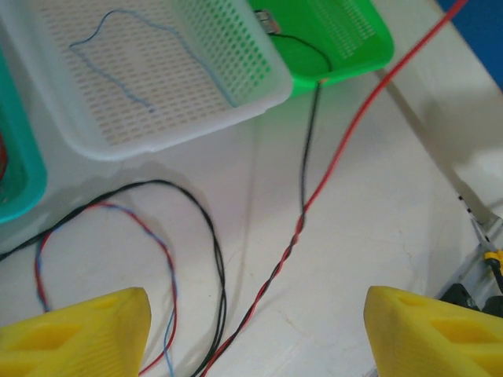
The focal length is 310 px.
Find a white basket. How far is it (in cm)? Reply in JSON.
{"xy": [185, 101], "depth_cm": 43.2}
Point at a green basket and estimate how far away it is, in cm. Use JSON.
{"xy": [346, 29], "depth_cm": 55.6}
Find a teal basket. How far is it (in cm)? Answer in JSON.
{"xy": [23, 181], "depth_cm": 24.9}
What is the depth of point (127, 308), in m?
0.081
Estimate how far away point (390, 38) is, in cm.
50.9
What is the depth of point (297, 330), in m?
0.388
